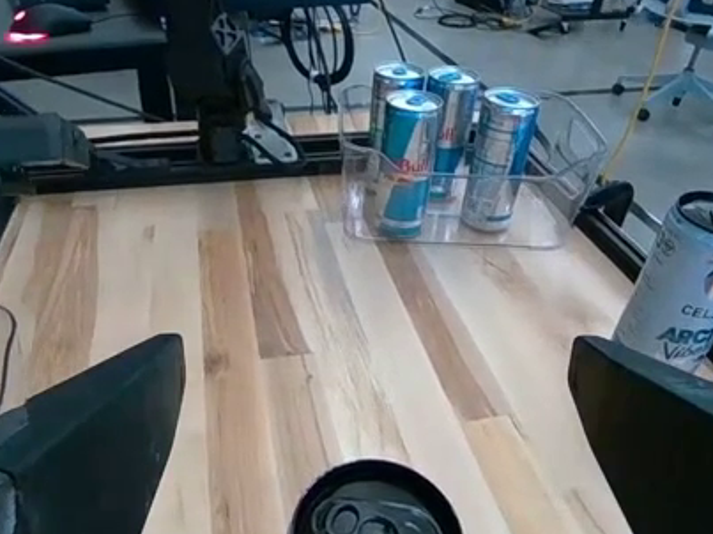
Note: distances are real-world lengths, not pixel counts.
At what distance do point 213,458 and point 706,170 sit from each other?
305.2 centimetres

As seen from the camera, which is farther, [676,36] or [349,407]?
[676,36]

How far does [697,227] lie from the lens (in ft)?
1.153

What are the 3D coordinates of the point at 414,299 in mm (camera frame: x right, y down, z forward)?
(51, 29, 520)

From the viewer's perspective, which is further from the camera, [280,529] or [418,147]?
[418,147]

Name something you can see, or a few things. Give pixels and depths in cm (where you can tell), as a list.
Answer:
- blue cans (443, 138)
- grey can (377, 526): 18.4 cm

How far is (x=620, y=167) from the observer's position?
9.179ft

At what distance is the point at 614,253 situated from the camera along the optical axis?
0.588m

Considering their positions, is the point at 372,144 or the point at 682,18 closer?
the point at 372,144

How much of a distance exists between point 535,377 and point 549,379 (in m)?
0.011

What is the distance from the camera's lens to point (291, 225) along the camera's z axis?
23.77 inches

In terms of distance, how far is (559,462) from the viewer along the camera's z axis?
0.394m

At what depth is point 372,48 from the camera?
387.5cm

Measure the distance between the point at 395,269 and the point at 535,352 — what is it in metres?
0.149

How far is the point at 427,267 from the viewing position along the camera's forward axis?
55.9 cm

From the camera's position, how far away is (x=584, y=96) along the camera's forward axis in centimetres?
344.1

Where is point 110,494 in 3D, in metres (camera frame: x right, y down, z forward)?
(-0.034, 0.031, 0.076)

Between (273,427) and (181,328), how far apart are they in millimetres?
127
